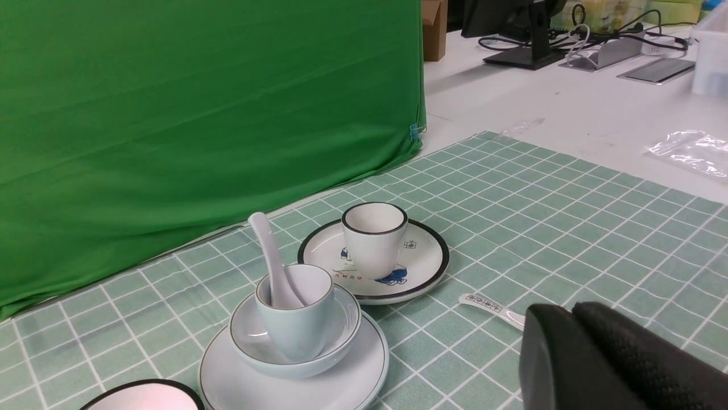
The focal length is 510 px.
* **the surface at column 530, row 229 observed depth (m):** 0.725
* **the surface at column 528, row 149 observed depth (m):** 0.972
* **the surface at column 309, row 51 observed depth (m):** 0.744
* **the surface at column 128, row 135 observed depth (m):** 0.623
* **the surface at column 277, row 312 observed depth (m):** 0.451
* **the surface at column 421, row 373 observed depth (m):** 0.500
